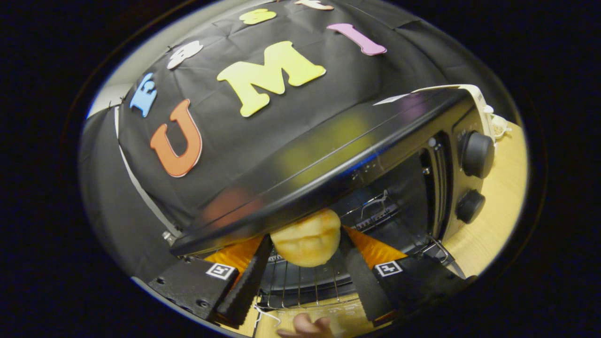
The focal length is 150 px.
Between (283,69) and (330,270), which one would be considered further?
(283,69)

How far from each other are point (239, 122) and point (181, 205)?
490 millimetres

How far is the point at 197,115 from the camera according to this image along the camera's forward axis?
434mm

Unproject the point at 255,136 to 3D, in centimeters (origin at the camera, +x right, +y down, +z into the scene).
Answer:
(-15.1, -13.8, 45.5)

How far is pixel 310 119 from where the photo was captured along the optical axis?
43.9 centimetres

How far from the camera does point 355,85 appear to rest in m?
0.406

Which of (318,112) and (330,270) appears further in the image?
(318,112)

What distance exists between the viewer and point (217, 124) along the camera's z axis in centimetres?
44.6

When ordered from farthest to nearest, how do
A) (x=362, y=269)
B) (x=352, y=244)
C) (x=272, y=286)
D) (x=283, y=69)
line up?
(x=283, y=69)
(x=272, y=286)
(x=352, y=244)
(x=362, y=269)

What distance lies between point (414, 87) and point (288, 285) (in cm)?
80.1

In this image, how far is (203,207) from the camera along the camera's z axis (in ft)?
1.700

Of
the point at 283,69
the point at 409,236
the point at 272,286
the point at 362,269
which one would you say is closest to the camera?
the point at 362,269

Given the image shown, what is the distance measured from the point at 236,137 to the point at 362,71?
1.677 feet

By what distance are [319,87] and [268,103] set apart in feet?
0.565

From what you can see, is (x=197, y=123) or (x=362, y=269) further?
(x=197, y=123)

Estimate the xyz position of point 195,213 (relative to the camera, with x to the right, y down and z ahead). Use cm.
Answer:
(-46.7, 19.2, 52.7)

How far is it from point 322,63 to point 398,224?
566 mm

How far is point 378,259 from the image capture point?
0.254 feet

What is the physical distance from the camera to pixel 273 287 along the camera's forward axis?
0.175 meters

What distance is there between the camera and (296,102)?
427 mm

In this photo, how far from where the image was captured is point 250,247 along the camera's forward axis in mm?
102

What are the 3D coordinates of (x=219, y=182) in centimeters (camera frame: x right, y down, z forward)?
(-30.0, 3.2, 49.2)

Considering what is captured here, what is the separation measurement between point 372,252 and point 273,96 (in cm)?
50.9
